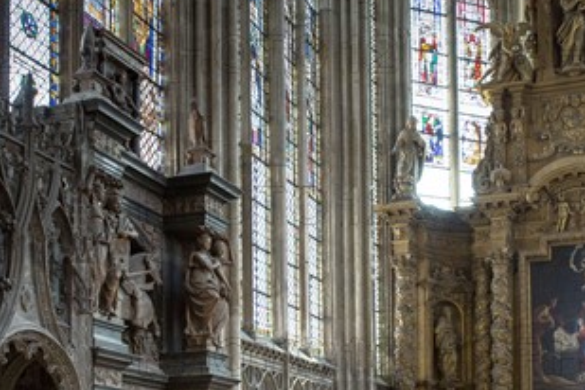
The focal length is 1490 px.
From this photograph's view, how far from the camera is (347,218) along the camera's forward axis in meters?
35.6

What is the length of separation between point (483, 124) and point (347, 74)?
794 cm

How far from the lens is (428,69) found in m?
42.7

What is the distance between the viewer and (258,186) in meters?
31.9

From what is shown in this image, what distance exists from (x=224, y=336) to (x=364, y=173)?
34.8ft

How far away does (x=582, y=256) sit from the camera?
38.4m

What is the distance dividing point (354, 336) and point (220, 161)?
26.8 ft

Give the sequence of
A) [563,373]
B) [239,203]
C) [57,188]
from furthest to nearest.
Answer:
[563,373] > [239,203] > [57,188]

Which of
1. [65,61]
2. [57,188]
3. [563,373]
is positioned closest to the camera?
[57,188]

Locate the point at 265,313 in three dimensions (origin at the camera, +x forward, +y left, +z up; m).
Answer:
(31.80, 0.57, -2.53)

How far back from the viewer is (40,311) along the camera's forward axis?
19.9 m

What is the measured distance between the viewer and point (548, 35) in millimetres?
39732

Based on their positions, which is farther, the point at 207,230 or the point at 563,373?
the point at 563,373

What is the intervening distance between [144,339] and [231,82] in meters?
6.81

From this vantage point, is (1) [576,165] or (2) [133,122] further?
(1) [576,165]

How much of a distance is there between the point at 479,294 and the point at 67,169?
19.9 m

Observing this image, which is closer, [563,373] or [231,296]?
[231,296]

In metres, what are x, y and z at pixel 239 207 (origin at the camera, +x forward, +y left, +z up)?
(29.04, 1.03, -0.24)

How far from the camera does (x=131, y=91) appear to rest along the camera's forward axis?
80.3 ft

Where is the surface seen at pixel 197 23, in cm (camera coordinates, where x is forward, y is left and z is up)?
(2875, 181, 327)

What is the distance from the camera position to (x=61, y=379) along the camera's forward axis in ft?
67.6

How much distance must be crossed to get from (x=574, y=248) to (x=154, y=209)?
54.1ft

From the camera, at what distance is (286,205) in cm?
3278
